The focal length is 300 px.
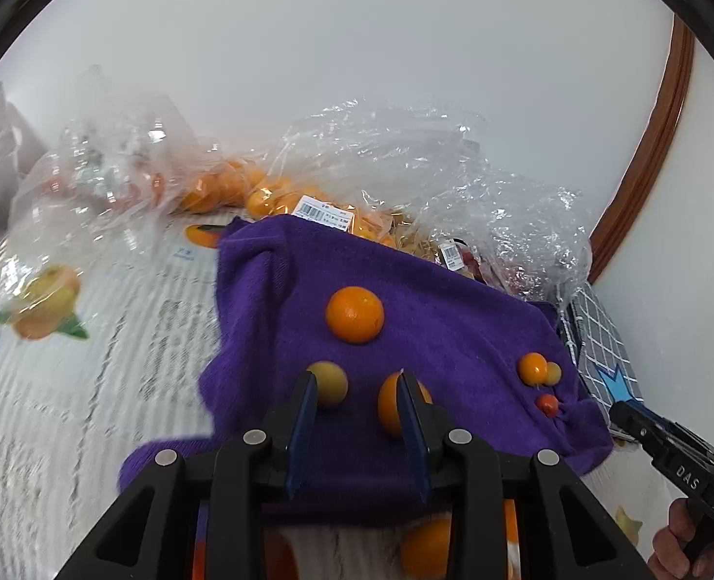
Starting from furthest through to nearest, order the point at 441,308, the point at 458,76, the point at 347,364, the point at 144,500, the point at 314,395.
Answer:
the point at 458,76 → the point at 441,308 → the point at 347,364 → the point at 314,395 → the point at 144,500

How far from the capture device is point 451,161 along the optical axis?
1.187ft

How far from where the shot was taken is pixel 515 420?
0.209 meters

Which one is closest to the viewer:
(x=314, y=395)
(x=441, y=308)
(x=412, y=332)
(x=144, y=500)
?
(x=144, y=500)

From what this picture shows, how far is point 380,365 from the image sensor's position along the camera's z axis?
0.201m

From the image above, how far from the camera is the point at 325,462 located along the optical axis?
132mm

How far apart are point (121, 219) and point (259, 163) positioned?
158 mm

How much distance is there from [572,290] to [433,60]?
0.370 meters

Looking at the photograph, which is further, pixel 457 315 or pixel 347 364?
pixel 457 315

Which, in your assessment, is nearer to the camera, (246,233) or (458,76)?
(246,233)

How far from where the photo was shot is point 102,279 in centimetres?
15.3

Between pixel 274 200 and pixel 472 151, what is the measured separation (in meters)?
0.287

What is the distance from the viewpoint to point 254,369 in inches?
5.37

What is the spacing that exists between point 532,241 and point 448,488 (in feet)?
1.276

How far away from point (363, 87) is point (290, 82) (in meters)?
0.091

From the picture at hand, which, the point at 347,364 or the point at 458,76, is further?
the point at 458,76

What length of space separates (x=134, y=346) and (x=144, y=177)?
0.137m

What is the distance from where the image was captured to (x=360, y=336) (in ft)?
0.649

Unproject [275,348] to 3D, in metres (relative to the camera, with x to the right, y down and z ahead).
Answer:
(-0.049, 0.036, 0.175)

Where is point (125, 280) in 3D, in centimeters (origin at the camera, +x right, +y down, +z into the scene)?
(-16.1, -0.9, 16.3)

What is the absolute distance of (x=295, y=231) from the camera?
0.793 ft

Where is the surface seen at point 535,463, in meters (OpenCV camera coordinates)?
(0.047, 0.045, 0.059)

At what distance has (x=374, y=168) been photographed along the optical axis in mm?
335
